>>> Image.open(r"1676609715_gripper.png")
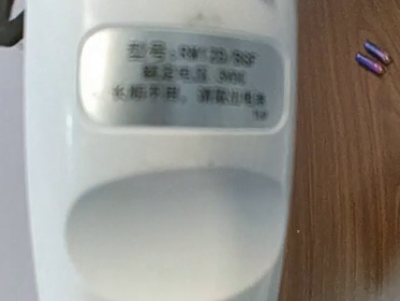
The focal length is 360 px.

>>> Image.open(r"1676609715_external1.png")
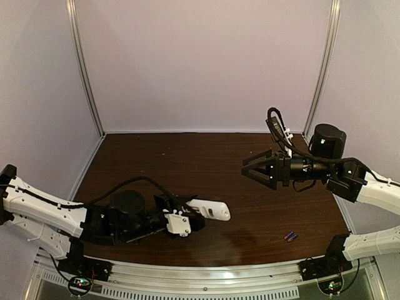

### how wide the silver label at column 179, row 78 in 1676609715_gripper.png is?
For the silver label at column 179, row 78 in 1676609715_gripper.png, the width is 1.4cm.

